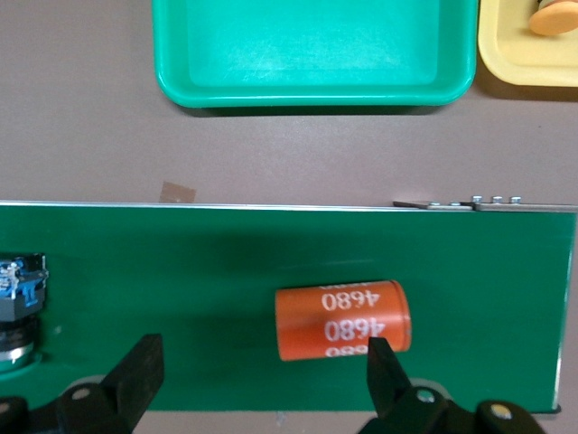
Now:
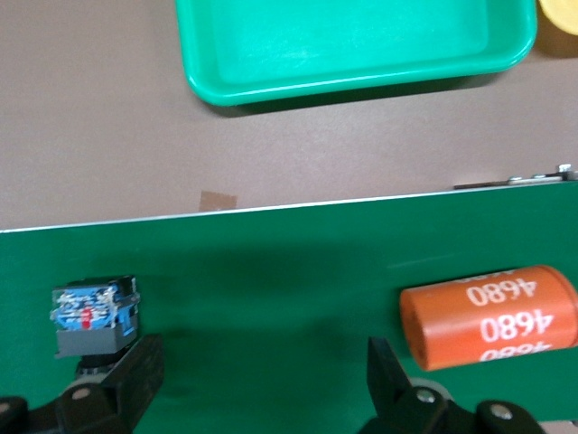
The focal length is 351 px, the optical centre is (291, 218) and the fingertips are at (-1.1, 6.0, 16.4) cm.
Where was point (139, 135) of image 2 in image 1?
[109, 123]
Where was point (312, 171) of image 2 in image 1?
[267, 174]
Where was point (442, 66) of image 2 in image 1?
[389, 94]
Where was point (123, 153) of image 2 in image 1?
[93, 138]
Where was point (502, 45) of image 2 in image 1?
[446, 81]
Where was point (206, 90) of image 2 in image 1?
[174, 91]
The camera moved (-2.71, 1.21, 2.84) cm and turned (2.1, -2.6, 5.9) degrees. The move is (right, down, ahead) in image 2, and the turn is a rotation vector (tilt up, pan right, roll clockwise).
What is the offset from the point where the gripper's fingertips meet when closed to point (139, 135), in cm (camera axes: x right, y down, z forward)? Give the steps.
In image 1: (109, 123)
Lens distortion: small
Corrected for the turn = (109, 123) rotated by (-2.1, 2.6, -5.9) degrees = (122, 156)
Parallax in y = 156 - 135 = 21 px
Pixels from centre = 156 - 218 = -62 px
Depth = (focal length * move down - pixels from centre * move ahead) / parallax = (351 * 1.21 - (-62) * 2.84) / 21 = (424.71 - (-176.08)) / 21 = 600.79 / 21 = 28.6 cm
Right of the camera = (x - centre x) * depth / focal length = (139 - 291) * 28.6 / 351 = -12.4 cm
Down from the camera = (y - centre y) * depth / focal length = (135 - 218) * 28.6 / 351 = -6.8 cm
Offset = (right, down, depth) - fingertips = (-12.4, -6.8, 28.6) - (-1.1, 6.0, 16.4) = (-11.3, -12.8, 12.2) cm
Would the fingertips close on that exact spot? no
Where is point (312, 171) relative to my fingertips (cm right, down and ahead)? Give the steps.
In image 1: (267, 174)
Lens distortion: small
Corrected for the turn = (267, 174) rotated by (-2.1, 2.6, -5.9) degrees = (279, 189)
Parallax in x = 279 - 312 = -33 px
Pixels from centre = 279 - 291 = -12 px
Depth = (focal length * move right - pixels from centre * move ahead) / parallax = (351 * (-2.71) - (-12) * 2.84) / (-33) = (-951.21 - (-34.08)) / (-33) = -917.13 / (-33) = 27.8 cm
Right of the camera = (x - centre x) * depth / focal length = (312 - 291) * 27.8 / 351 = 1.7 cm
Down from the camera = (y - centre y) * depth / focal length = (171 - 218) * 27.8 / 351 = -3.7 cm
Offset = (right, down, depth) - fingertips = (1.7, -3.7, 27.8) - (-1.1, 6.0, 16.4) = (2.8, -9.7, 11.4) cm
Would the fingertips close on that exact spot? no
